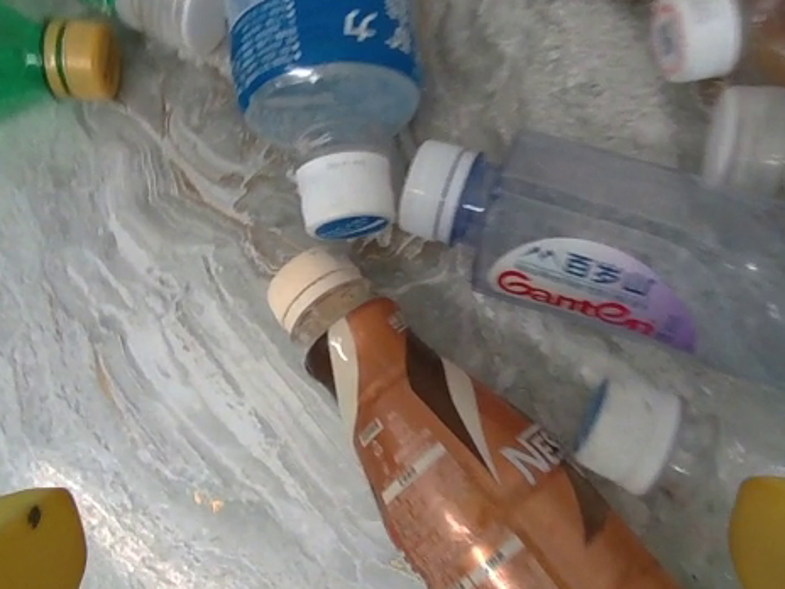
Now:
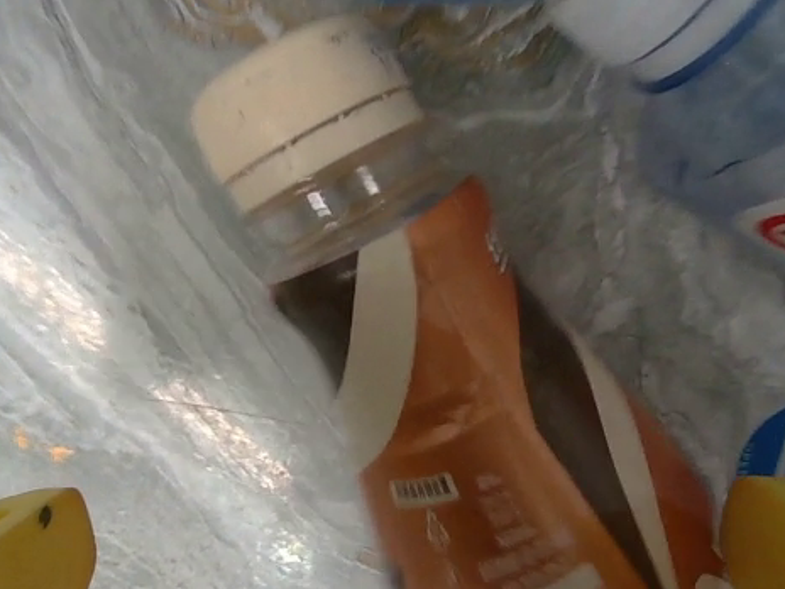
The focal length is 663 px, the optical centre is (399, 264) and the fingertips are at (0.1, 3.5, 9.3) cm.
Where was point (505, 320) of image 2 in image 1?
[396, 346]
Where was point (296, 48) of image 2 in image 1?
[299, 259]
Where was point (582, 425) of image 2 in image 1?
[436, 385]
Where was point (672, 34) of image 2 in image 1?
[437, 214]
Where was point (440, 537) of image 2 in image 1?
[379, 451]
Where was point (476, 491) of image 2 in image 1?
[388, 422]
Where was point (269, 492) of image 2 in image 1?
[330, 518]
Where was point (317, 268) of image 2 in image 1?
[316, 343]
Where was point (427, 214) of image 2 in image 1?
[356, 308]
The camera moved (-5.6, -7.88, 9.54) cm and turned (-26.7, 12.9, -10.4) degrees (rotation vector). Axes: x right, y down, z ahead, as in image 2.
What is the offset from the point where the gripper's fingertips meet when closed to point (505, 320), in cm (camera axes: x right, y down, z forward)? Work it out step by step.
Same point in image 1: (396, 346)
Lens distortion: small
With the camera's turn undone = (396, 346) rotated by (26.7, -12.9, 10.4) degrees = (252, 8)
Shift in y = 8 - 320 = -312 px
Pixels from centre = 8 - 264 = -256 px
Depth = (focal length · move down - pixels from centre · move ahead) / shift = (663 · (-7.88) - (-256) · 9.54) / (-312) = (-5224.44 - (-2442.24)) / (-312) = -2782.2 / (-312) = 8.9 cm
Right of the camera = (x - centre x) · depth / focal length = (505 - 399) · 8.9 / 663 = 1.4 cm
Down from the camera = (y - centre y) · depth / focal length = (320 - 264) · 8.9 / 663 = 0.8 cm
Offset = (right, down, depth) - fingertips = (1.4, 0.8, 8.9) - (0.1, 3.5, 9.3) = (1.3, -2.7, -0.4) cm
Between the fingers? no
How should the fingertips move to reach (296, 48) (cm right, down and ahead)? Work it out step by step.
Same point in image 1: (299, 259)
Lens distortion: small
With the camera's turn undone = (299, 259) rotated by (26.7, -12.9, 10.4) degrees = (146, -127)
Shift in y = -127 - 48 = -175 px
Pixels from centre = -127 - 264 = -391 px
Depth = (focal length · move down - pixels from centre · move ahead) / shift = (663 · (-7.88) - (-391) · 9.54) / (-175) = (-5224.44 - (-3730.14)) / (-175) = -1494.3 / (-175) = 8.5 cm
Right of the camera = (x - centre x) · depth / focal length = (296 - 399) · 8.5 / 663 = -1.3 cm
Down from the camera = (y - centre y) · depth / focal length = (48 - 264) · 8.5 / 663 = -2.8 cm
Offset = (right, down, depth) - fingertips = (-1.3, -2.8, 8.5) - (0.1, 3.5, 9.3) = (-1.4, -6.3, -0.8) cm
Between the fingers? no
